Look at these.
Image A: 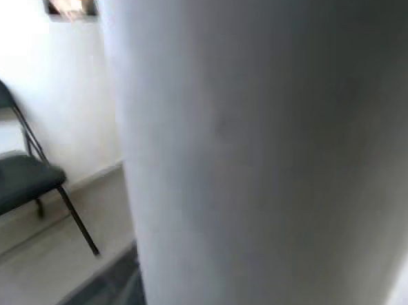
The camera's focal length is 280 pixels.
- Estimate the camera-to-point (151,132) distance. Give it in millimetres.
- 84 mm
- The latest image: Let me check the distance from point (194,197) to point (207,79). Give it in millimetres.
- 38 mm
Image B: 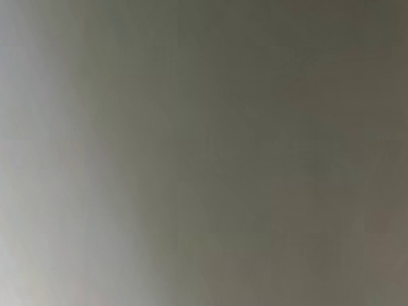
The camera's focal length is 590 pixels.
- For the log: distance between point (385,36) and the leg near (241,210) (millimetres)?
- 17 mm
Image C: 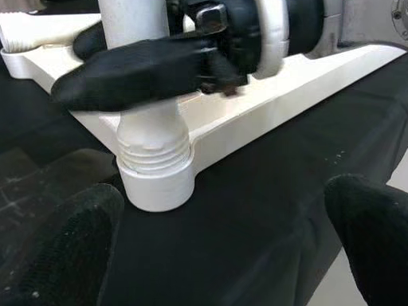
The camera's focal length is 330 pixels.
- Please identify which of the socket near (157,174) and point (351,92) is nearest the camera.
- the socket near (157,174)
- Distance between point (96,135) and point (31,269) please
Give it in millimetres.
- 228 mm
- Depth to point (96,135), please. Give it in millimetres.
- 277 mm
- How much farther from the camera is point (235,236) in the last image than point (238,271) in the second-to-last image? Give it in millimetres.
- 155 mm
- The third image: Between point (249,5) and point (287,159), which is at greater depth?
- point (287,159)
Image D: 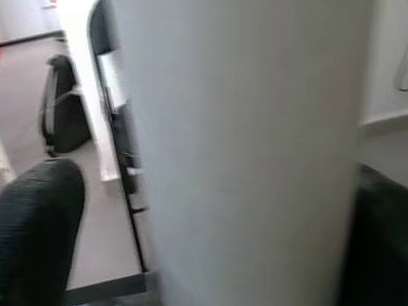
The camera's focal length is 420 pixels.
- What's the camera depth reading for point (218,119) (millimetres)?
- 54 mm
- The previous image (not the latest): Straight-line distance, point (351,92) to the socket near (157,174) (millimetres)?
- 278 mm
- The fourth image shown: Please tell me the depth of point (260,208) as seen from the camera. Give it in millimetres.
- 60 mm
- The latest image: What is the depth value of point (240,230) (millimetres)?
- 62 mm
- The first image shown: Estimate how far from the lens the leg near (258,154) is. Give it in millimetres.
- 87 mm
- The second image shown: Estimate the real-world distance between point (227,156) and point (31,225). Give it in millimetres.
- 17 mm
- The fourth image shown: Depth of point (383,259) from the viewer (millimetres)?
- 70 mm
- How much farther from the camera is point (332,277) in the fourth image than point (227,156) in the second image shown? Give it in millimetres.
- 29 mm
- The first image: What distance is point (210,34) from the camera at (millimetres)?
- 77 mm
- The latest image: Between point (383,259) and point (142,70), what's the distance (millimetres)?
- 49 mm
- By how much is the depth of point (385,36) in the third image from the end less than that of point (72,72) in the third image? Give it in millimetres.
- 93 mm
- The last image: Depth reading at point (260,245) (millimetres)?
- 63 mm
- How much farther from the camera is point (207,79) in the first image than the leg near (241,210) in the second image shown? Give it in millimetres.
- 37 mm
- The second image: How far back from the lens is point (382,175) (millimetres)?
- 44 mm
